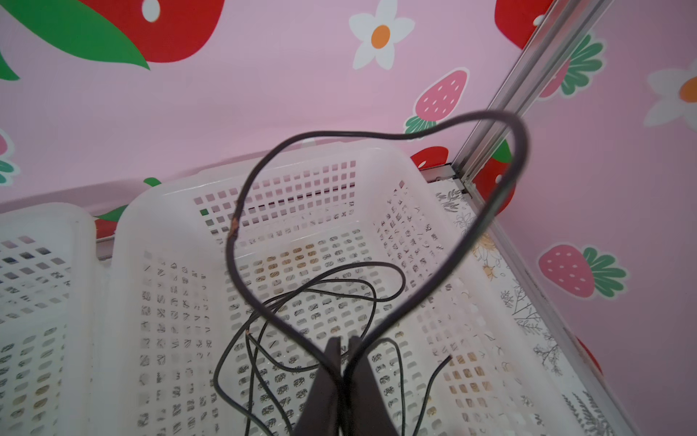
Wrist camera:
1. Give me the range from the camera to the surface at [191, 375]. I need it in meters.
0.192
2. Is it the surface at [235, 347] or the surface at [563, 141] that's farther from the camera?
surface at [563, 141]
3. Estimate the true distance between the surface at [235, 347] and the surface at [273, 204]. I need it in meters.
0.139
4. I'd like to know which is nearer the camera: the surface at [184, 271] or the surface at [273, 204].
surface at [184, 271]
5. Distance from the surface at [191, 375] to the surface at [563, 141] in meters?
0.441
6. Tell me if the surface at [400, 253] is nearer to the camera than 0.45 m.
yes
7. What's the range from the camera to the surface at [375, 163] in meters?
0.269
